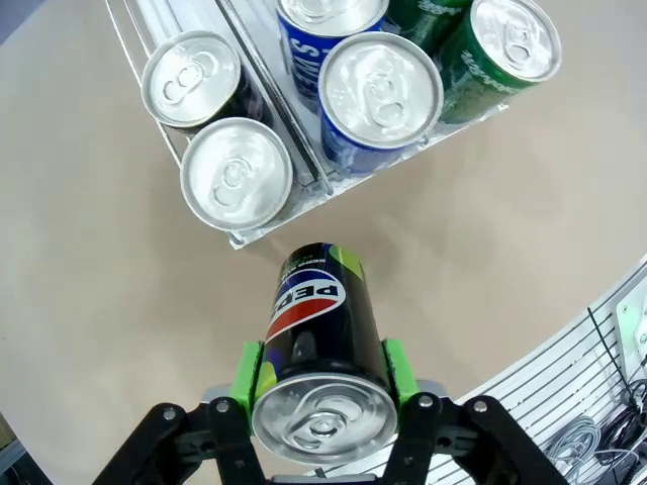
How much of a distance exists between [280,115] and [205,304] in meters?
0.17

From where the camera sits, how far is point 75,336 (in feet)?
0.98

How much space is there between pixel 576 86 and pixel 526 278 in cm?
20.3

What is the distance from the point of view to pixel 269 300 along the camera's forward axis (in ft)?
0.97

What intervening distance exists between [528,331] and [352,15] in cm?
30.7

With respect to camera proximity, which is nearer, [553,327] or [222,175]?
[222,175]

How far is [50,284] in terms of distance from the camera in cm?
29.2

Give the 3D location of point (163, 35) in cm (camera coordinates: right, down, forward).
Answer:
(-14.4, -18.6, 26.3)

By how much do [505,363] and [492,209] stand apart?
0.15 m

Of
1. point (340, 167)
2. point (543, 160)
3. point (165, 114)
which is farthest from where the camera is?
point (543, 160)

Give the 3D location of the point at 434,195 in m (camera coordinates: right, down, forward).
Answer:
(0.089, -0.041, 0.289)

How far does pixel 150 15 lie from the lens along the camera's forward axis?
0.26 meters

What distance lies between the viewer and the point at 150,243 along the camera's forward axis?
11.41 inches

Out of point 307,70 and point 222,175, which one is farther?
point 307,70

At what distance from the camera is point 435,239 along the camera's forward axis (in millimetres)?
293

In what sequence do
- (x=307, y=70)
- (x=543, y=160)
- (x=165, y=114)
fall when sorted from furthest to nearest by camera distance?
(x=543, y=160)
(x=307, y=70)
(x=165, y=114)

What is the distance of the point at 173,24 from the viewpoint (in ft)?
0.86

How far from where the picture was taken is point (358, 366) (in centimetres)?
10.8

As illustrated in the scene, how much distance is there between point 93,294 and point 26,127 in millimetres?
195

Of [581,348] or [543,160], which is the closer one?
[543,160]

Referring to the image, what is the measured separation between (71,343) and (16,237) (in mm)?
128

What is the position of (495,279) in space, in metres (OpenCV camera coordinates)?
(0.151, 0.030, 0.298)

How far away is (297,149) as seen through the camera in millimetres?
274
